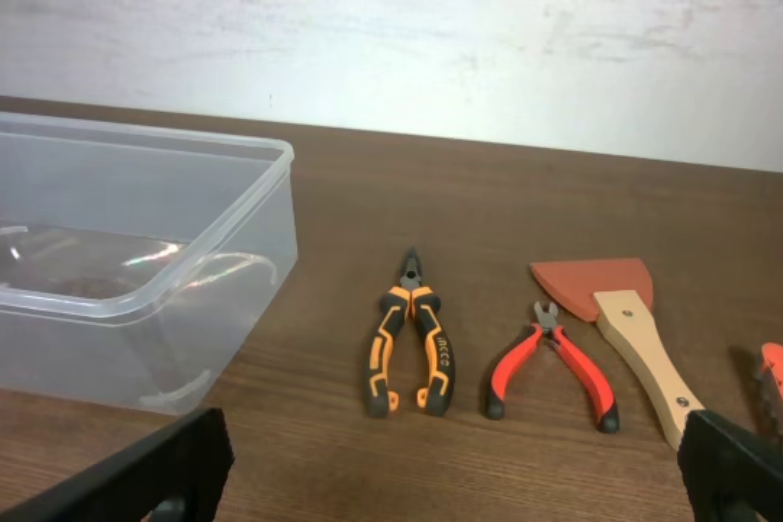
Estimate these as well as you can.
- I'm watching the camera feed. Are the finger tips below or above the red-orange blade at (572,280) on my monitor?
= below
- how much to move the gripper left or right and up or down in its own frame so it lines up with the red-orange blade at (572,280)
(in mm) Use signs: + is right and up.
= (95, -99)
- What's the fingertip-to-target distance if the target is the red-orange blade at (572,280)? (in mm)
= 294
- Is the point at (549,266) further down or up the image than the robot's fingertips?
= up
